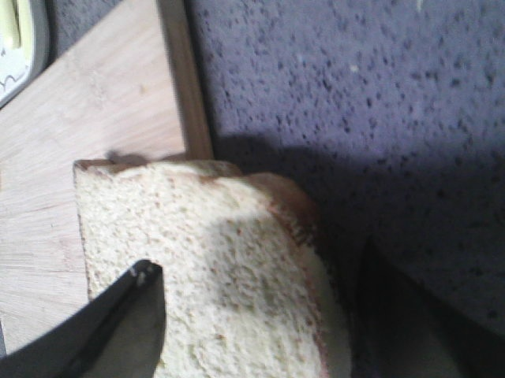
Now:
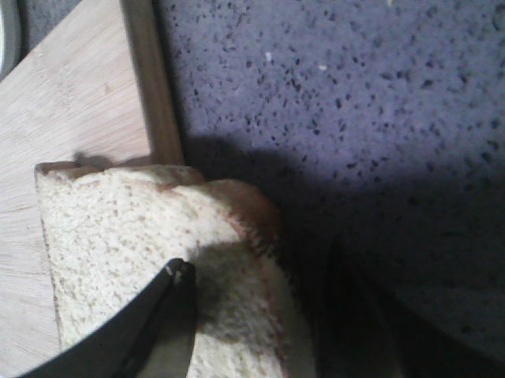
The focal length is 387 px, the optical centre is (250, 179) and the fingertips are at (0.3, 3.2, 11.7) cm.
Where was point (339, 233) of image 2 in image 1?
[369, 226]
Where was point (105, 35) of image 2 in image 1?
[140, 39]
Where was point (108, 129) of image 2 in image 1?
[142, 128]
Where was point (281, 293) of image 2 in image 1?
[320, 282]
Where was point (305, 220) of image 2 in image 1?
[335, 214]
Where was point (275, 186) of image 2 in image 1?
[306, 181]
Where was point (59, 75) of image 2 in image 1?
[92, 78]
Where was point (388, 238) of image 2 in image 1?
[417, 229]
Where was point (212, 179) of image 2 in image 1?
[250, 173]
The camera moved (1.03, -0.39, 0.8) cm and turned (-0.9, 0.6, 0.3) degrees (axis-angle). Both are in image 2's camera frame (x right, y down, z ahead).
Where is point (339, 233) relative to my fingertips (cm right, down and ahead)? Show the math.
Same point in image 1: (369, 226)
Lens distortion: small
With the camera's turn undone = (369, 226) rotated by (0.9, -0.6, -0.3) degrees = (365, 219)
Parallax in x = 365 - 339 = 26 px
Pixels from centre = 365 - 250 = 115 px
Depth = (focal length * move right - pixels from centre * move ahead) / parallax = (387 * 1.03 - 115 * 0.8) / 26 = (398.61 - 92) / 26 = 306.61 / 26 = 11.8 cm
Right of the camera = (x - centre x) * depth / focal length = (339 - 250) * 11.8 / 387 = 2.7 cm
Down from the camera = (y - centre y) * depth / focal length = (233 - 179) * 11.8 / 387 = 1.6 cm
Offset = (right, down, depth) - fingertips = (2.7, 1.6, 11.8) - (0.3, 3.2, 11.7) = (2.4, -1.6, 0.1) cm
If I closed now, would that point be between the fingertips? maybe
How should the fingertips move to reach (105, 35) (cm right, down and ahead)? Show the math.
Same point in image 1: (140, 39)
Lens distortion: small
With the camera's turn undone = (140, 39) rotated by (0.9, -0.6, -0.3) degrees = (134, 32)
Parallax in x = 134 - 105 = 29 px
Pixels from centre = 134 - 250 = -116 px
Depth = (focal length * move right - pixels from centre * move ahead) / parallax = (387 * 1.03 - (-116) * 0.8) / 29 = (398.61 - (-92.8)) / 29 = 491.41 / 29 = 16.9 cm
Right of the camera = (x - centre x) * depth / focal length = (105 - 250) * 16.9 / 387 = -6.3 cm
Down from the camera = (y - centre y) * depth / focal length = (35 - 179) * 16.9 / 387 = -6.3 cm
Offset = (right, down, depth) - fingertips = (-6.3, -6.3, 16.9) - (0.3, 3.2, 11.7) = (-6.6, -9.5, 5.2) cm
If I closed now, would that point be between the fingertips? no
